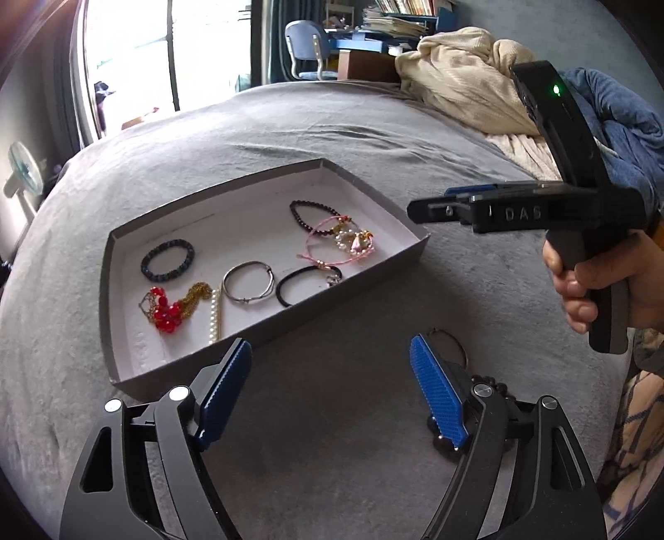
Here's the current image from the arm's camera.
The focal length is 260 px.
(1) Estimate the camera's range to the white floor located at column 233, row 233.
A. 8.3 centimeters
B. 26.1 centimeters
C. 14.8 centimeters
Solution: B
(2) 100 centimeters — is the surface at column 269, row 99 closer than that to the camera?
A. Yes
B. No
Solution: A
(3) depth from camera for the pearl bar clip located at column 215, row 312
A. 36.1 centimeters
B. 19.2 centimeters
C. 10.2 centimeters
D. 68.0 centimeters
Solution: B
(4) Depth reading at the cream knitted throw located at column 457, row 79?
A. 31.9 centimeters
B. 66.8 centimeters
Solution: B
(5) Is the surface at column 190, row 192 more in the foreground than the surface at column 386, row 296?
A. No
B. Yes
Solution: A
(6) Between the pearl bar clip located at column 215, row 312 and the surface at column 243, row 457, how far is it?
A. 5.8 centimeters
B. 11.5 centimeters
Solution: B
(7) How far does the surface at column 409, row 334 lie from the point of view of this shot?
A. 4.6 centimeters
B. 19.8 centimeters
C. 9.6 centimeters
D. 2.3 centimeters
Solution: B
